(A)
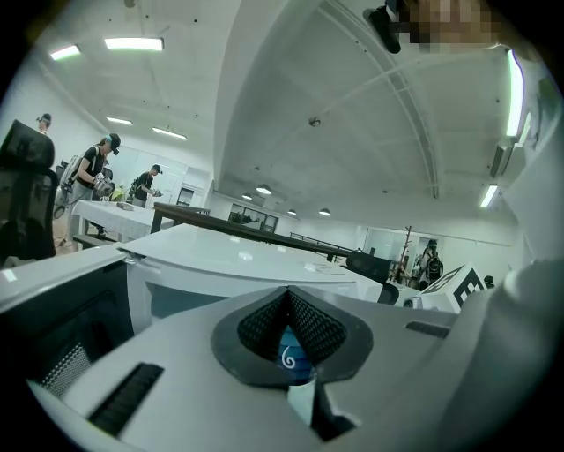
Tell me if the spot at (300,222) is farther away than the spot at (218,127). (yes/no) yes
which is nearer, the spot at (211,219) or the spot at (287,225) the spot at (211,219)
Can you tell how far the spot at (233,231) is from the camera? approx. 0.85 m
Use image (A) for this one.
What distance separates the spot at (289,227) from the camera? approx. 6.95 m
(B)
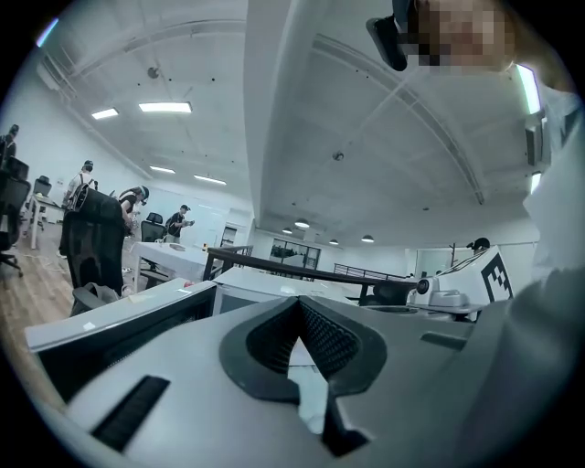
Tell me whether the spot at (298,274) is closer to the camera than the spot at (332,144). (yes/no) yes
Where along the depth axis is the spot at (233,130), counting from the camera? approx. 2.59 m
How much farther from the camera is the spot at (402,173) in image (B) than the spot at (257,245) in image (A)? 2.26 m
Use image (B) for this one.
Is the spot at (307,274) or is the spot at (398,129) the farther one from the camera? the spot at (398,129)
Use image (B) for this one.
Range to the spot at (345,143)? approx. 2.40 m
